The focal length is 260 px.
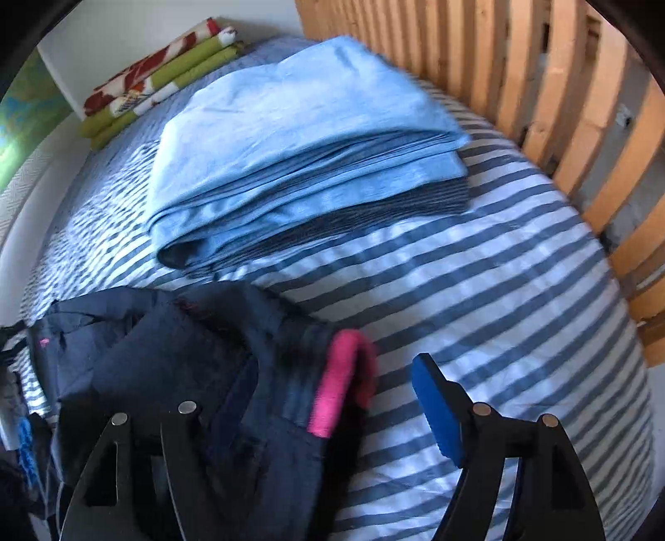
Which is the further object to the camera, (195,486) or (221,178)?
(221,178)

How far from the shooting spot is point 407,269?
0.168m

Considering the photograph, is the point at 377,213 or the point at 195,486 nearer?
the point at 195,486

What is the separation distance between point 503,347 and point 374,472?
0.109 m

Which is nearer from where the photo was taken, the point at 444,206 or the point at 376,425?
the point at 376,425

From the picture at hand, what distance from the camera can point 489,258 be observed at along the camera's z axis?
15.8 cm

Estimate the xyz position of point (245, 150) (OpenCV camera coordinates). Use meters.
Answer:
(-0.058, -0.092, 0.149)

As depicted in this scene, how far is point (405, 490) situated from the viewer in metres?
0.109

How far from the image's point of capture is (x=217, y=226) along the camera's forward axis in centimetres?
15.6

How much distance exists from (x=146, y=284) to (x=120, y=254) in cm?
9.8

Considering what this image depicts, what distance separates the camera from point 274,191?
5.91 inches

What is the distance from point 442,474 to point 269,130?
0.817 ft

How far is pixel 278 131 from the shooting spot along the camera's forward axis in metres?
0.151

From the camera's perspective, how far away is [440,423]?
75 mm

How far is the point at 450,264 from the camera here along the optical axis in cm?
16.3

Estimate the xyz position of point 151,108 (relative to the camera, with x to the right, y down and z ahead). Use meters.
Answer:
(-0.890, -0.881, 0.790)

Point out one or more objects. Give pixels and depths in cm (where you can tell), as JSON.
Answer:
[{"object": "pink waistband", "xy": [337, 391], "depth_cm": 11.3}, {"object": "wooden slatted rail", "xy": [540, 104]}, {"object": "striped bedcover", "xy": [499, 291], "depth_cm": 14.7}]

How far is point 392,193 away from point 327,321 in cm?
9.2
